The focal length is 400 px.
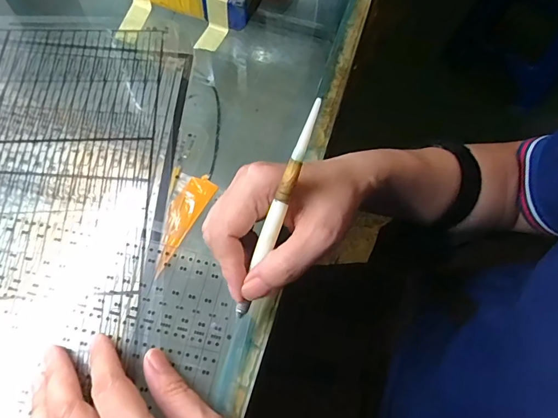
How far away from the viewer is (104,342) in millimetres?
237

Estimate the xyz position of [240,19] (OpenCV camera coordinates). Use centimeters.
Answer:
(-3.5, -17.0, 36.1)

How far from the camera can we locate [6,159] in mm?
304

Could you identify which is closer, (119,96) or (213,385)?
(213,385)

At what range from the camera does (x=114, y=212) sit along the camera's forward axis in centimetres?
28.8

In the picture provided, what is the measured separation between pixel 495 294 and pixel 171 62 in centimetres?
38.5

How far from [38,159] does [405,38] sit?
1.453 m

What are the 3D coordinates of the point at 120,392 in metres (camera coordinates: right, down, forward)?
(-0.082, 0.094, 0.206)

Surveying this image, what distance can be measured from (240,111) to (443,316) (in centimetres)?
35.9

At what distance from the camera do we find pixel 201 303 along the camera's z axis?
0.266 metres

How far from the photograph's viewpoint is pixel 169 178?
302 mm

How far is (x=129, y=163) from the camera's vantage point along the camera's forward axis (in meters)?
0.306

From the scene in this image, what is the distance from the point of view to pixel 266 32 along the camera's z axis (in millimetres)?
609

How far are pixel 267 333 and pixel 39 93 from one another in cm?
27.0

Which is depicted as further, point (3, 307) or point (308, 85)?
point (308, 85)

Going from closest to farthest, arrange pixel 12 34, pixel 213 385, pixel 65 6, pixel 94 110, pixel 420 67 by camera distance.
pixel 213 385, pixel 94 110, pixel 12 34, pixel 65 6, pixel 420 67

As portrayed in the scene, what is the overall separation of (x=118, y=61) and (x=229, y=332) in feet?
0.839

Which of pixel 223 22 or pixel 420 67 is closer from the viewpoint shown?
pixel 223 22

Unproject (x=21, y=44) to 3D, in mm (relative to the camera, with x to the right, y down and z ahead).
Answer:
(-229, -146, 357)

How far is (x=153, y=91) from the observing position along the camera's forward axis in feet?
1.116

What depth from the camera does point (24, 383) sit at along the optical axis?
0.240 metres

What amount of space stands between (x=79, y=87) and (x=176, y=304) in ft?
0.676

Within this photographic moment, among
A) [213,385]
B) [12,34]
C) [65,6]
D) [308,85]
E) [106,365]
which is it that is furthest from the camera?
[65,6]
